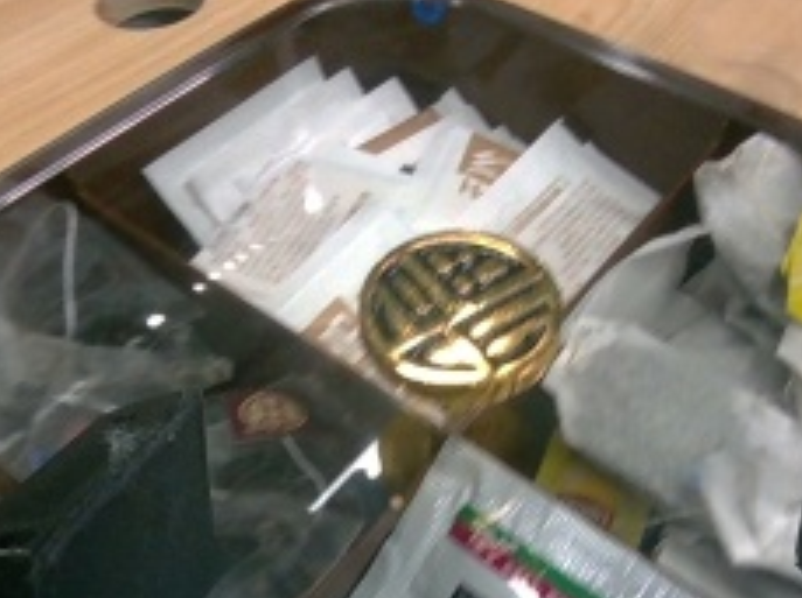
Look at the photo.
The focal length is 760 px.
Tell me if the round black-and-gold disc would slide into a 2 cm opening without touching the sides. Answer yes or no.

No

Depth reading at the round black-and-gold disc? Give it in centimeters. Tell me briefly.

Along the camera's viewing axis, the round black-and-gold disc is 12.2 cm out.

